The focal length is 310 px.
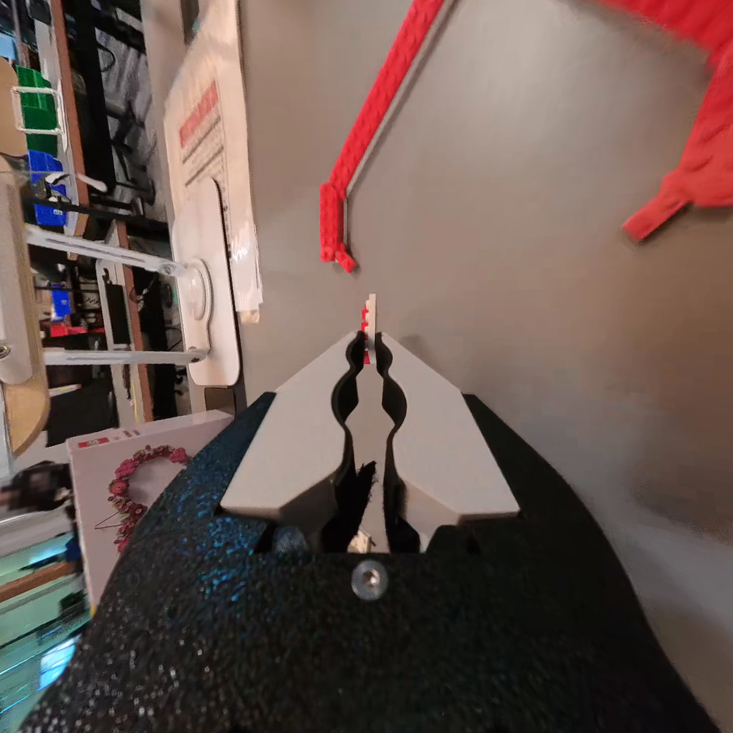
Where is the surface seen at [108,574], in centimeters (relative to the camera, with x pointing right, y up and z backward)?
(-23.5, -18.9, -28.0)

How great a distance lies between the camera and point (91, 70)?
4.224 ft

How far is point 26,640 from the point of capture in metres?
4.431

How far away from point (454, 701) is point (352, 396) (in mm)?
78

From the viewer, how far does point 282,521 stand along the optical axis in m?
0.063

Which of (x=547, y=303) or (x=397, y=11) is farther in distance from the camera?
(x=397, y=11)

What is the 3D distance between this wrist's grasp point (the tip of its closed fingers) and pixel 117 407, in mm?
2338

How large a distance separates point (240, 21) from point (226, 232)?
6.72 inches

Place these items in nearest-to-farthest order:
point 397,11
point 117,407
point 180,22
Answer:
point 397,11
point 180,22
point 117,407

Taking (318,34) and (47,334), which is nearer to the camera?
(318,34)

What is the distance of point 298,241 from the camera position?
0.240 meters

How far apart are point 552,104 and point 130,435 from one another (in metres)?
0.391

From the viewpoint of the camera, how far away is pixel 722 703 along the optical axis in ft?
0.338

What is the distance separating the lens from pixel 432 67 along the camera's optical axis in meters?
0.151

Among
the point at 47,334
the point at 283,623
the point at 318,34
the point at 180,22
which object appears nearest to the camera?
the point at 283,623

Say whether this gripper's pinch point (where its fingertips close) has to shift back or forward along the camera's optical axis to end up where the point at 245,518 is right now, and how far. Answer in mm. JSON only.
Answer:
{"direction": "back", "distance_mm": 90}

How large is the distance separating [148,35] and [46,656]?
7532 millimetres

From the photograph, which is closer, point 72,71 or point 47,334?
point 72,71

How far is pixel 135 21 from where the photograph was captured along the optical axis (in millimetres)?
2220

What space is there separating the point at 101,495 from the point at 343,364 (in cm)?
30.5

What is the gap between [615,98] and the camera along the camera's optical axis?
0.106 m

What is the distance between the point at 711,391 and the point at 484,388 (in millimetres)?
73

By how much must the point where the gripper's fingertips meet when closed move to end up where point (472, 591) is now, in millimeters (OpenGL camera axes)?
(17, -51, 104)

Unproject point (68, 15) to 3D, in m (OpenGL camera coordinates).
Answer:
(-1.219, 1.438, -1.258)

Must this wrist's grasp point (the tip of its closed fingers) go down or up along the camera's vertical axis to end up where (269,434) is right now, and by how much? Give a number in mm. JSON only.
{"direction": "down", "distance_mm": 33}

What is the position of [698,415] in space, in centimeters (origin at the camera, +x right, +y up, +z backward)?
(10.8, -1.6, -10.0)

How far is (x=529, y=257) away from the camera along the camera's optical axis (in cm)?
13.0
